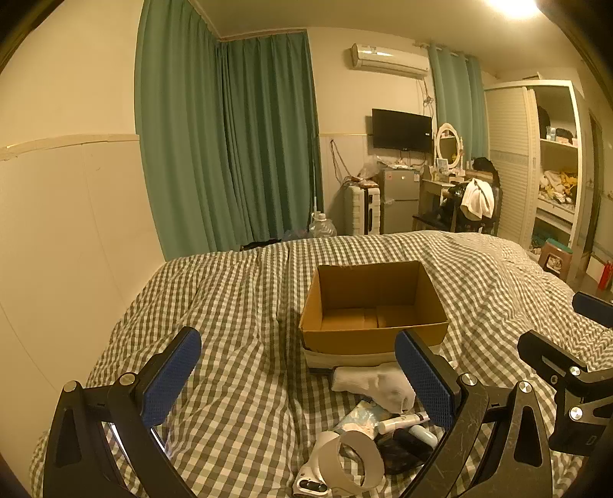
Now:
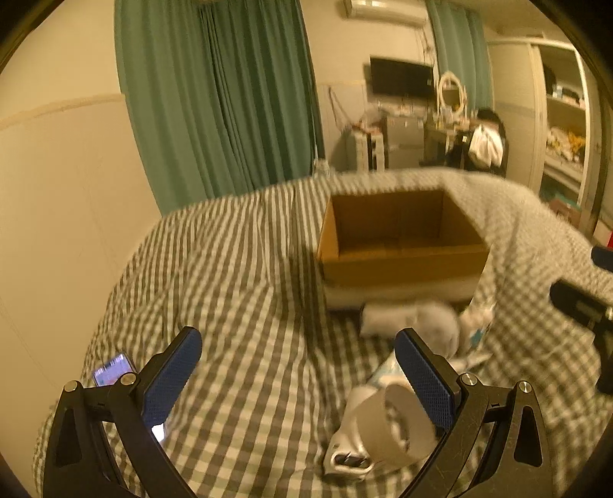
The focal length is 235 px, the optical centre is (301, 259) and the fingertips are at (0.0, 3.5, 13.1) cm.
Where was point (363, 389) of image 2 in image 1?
[328, 434]
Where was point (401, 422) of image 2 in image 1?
[359, 462]
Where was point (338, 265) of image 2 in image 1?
[317, 334]
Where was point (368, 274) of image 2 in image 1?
[340, 344]
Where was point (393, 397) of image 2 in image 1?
[352, 441]
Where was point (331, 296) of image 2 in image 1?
[310, 358]
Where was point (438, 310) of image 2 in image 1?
[398, 374]
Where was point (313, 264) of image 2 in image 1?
[299, 328]
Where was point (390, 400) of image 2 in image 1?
[349, 444]
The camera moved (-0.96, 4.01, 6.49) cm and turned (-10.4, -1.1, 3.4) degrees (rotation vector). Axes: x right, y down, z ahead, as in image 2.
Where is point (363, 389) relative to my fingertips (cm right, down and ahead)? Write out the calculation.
Match in image 1: (328, 434)
Lens distortion: large, but it has little effect on this depth
With the camera's turn undone = (328, 434) rotated by (10.4, 1.1, -3.4) degrees = (338, 374)
Disparity in x = 338 − 363 = -25 px
Pixels from centre = 338 − 301 = 37 px
Depth = (focal length × move right − pixels from centre × move ahead) / disparity = (235 × (-0.96) − 37 × 6.49) / (-25) = (-225.6 − 240.13) / (-25) = -465.73 / (-25) = 18.6 cm
Right of the camera ≈ 5.7 cm
Down from the camera ≈ 11.9 cm
Offset = (right, down, depth) − fingertips = (5.7, 11.9, 18.6) − (0.0, 3.5, 13.1) = (5.7, 8.4, 5.5) cm
Between the fingers? no
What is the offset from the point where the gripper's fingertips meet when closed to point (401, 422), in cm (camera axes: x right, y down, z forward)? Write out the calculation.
Match in image 1: (359, 462)
Lens distortion: too large to triangulate
Depth by eye ≈ 16.8 cm
Right of the camera ≈ 9.5 cm
Down from the camera ≈ 15.5 cm
Offset = (right, down, depth) − fingertips = (9.5, 15.5, 16.8) − (0.0, 3.5, 13.1) = (9.5, 12.0, 3.7) cm
Between the fingers? no
